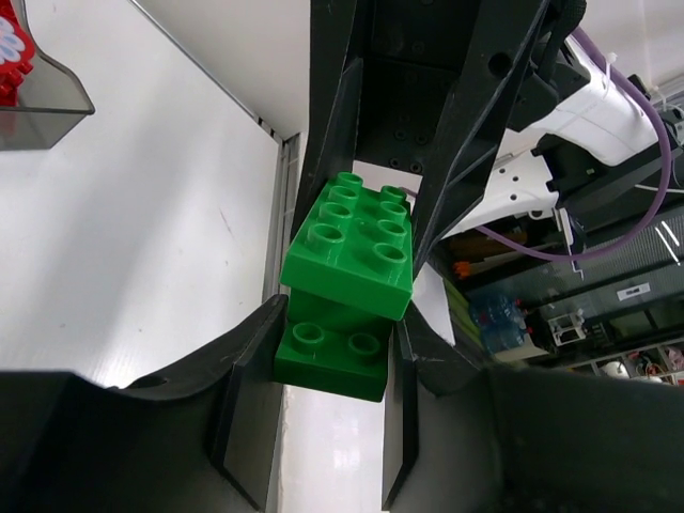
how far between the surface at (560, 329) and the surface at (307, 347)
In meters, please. 5.220
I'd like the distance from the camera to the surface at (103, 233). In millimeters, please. 369
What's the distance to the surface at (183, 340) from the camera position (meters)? 0.396
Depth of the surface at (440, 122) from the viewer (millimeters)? 145
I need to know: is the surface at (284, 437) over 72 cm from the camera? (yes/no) No.
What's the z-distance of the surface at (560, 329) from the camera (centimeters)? 466.1
